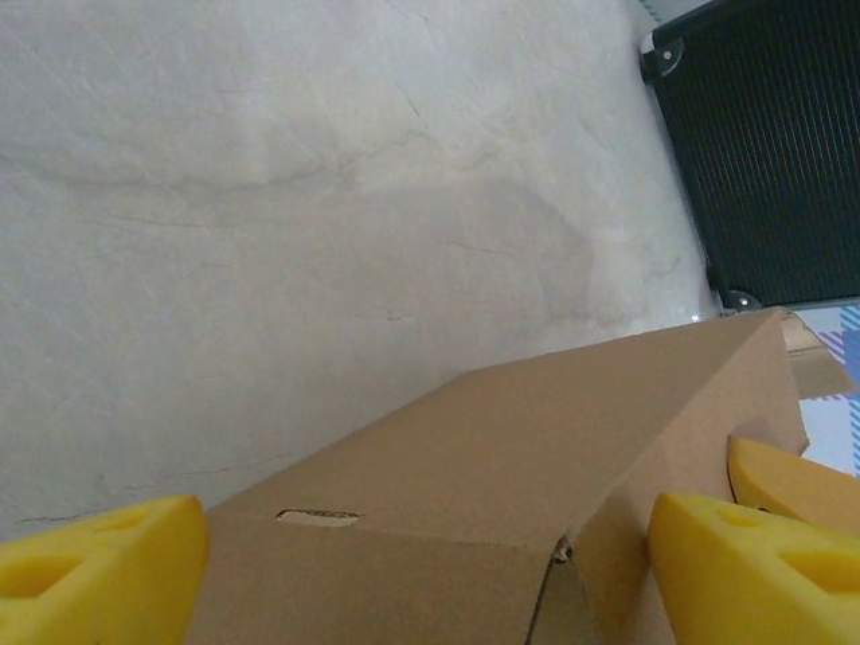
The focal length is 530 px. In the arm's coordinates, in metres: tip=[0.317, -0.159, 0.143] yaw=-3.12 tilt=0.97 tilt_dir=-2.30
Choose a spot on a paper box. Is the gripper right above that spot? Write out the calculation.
Paper box: at (538, 430)
Where the gripper would land: (426, 523)
Offset right in the picture ≈ 0.049 m
Offset up in the picture ≈ 0.016 m
Picture right, in the arm's axes = (cos(yaw), sin(yaw)) = (cos(-3.12), sin(-3.12)) = (-1.000, -0.022)
Picture up, in the arm's axes = (-sin(yaw), cos(yaw)) = (0.022, -1.000)
Move = offset right × picture right + offset up × picture up = 0.049 × (-1.000, -0.022) + 0.016 × (0.022, -1.000) = (-0.049, -0.017) m
New position = tip + move = (0.317, -0.159) + (-0.049, -0.017) = (0.268, -0.176) m
Length of the move = √((-0.049)² + (-0.017)²) = 0.052 m
Lined up (within 0.02 m)? 0.052 ≥ 0.02, so no
